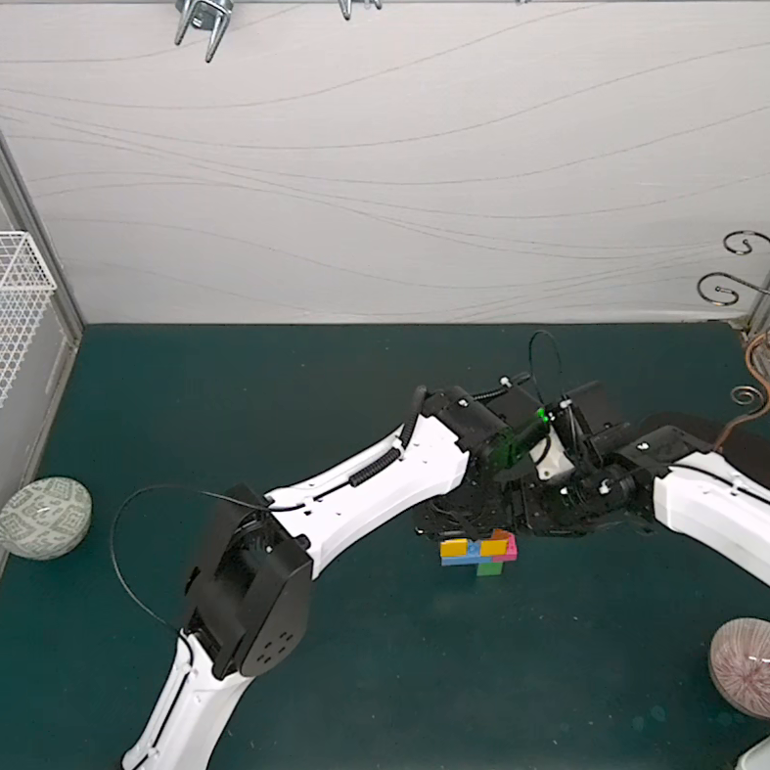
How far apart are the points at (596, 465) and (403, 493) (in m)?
0.193
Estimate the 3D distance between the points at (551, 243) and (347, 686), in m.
0.748
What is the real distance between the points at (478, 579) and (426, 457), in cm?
40.0
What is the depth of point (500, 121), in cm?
98.6
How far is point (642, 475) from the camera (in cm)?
61.8
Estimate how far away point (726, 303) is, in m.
0.815
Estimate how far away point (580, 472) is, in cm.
74.5
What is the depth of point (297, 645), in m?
0.576
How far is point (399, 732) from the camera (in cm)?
81.6
